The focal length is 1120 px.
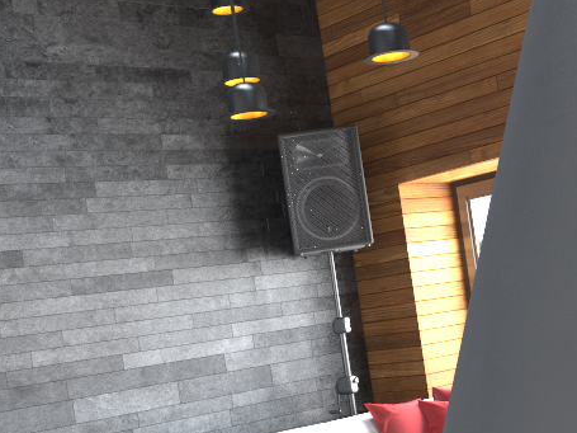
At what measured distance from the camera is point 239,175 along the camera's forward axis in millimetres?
6697

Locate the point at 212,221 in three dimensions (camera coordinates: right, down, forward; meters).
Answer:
(-0.43, 0.03, 6.53)

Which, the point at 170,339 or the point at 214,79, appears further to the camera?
the point at 214,79

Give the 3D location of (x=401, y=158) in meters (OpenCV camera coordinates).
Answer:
(0.67, -0.35, 6.74)

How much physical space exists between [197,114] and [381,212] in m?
1.25

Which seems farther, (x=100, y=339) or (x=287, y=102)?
(x=287, y=102)

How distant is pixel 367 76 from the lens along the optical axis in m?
6.94

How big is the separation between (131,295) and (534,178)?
5551 mm

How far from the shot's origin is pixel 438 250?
22.6ft

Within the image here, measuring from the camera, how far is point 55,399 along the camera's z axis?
19.0 ft

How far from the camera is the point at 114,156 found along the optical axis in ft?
20.4

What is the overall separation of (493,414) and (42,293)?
5.35 m

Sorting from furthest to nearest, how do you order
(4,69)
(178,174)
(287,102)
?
(287,102) → (178,174) → (4,69)

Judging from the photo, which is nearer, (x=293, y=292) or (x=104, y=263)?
(x=104, y=263)

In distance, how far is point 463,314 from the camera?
6944 millimetres

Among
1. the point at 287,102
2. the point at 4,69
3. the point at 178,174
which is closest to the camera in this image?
the point at 4,69

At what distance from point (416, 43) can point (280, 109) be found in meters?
0.94

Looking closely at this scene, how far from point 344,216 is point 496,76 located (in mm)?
1158

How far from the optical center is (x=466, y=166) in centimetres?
635

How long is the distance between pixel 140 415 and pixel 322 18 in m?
2.78

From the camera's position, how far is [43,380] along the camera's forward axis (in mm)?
5760

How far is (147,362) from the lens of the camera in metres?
6.13

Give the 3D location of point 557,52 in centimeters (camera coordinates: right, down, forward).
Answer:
(17, -10, 70)
